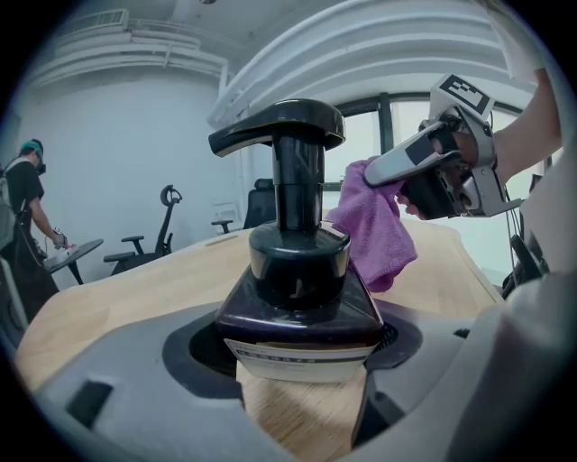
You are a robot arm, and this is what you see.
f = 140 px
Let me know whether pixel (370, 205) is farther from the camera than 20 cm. Nope
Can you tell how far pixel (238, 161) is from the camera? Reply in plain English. Looks like 163.0 cm.
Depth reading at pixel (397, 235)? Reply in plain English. About 12.3 cm from the camera.
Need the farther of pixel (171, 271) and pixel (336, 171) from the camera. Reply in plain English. Pixel (336, 171), it's more distant.
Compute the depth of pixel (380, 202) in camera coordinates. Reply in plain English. The depth is 13.0 cm.
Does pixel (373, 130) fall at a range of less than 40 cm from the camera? Nope
